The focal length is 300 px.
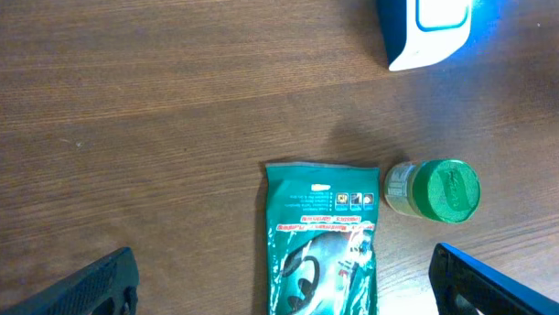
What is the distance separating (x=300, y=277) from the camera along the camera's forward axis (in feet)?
1.09

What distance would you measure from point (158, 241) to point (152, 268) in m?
0.03

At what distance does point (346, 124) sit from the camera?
372mm

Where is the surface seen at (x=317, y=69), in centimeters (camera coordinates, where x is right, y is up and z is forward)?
(4.8, 11.0, 36.9)

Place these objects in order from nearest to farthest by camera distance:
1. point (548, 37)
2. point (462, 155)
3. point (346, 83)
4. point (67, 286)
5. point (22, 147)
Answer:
point (67, 286), point (22, 147), point (346, 83), point (462, 155), point (548, 37)

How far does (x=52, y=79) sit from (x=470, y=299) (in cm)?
38.3

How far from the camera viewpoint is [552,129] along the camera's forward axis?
0.44 meters

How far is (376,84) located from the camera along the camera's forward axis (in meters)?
0.39

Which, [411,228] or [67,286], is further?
[411,228]

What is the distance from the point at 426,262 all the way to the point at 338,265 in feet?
0.44

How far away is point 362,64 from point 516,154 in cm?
27.2

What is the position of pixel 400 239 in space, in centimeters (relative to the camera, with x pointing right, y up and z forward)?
(15.5, -10.5, 37.7)

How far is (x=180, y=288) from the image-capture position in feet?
1.04

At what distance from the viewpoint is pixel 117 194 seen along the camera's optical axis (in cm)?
31.2

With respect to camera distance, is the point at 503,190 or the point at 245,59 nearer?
the point at 245,59

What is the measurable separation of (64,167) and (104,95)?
8.3 centimetres

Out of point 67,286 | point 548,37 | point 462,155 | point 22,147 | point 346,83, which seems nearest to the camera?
point 67,286

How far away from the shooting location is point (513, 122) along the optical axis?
43.0 cm

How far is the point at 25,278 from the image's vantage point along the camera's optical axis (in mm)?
290

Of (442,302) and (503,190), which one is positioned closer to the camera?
(442,302)

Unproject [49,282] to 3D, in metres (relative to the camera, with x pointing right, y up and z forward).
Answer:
(-0.225, -0.123, 0.294)

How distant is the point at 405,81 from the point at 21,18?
17.43 inches

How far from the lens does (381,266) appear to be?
14.54 inches
